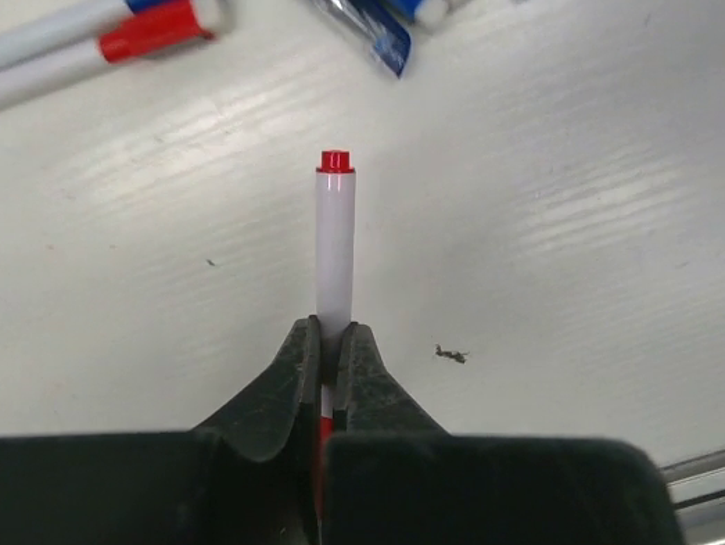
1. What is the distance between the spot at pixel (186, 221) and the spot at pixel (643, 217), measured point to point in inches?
~6.1 in
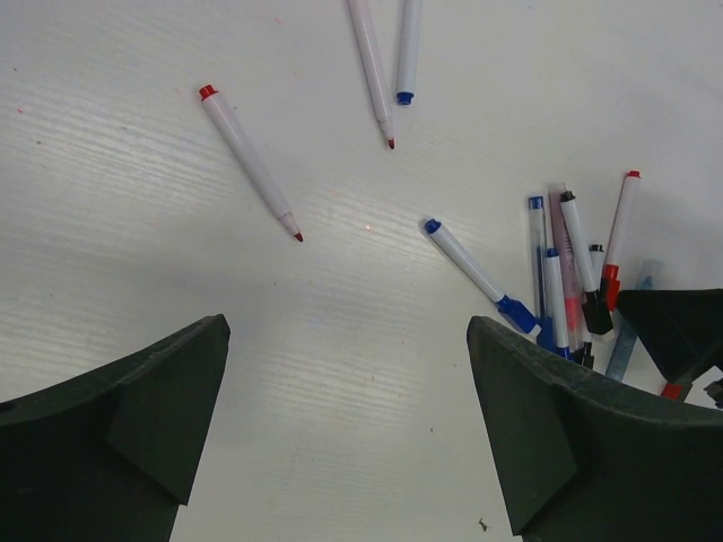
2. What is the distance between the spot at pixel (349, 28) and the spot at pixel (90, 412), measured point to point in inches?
~9.0 in
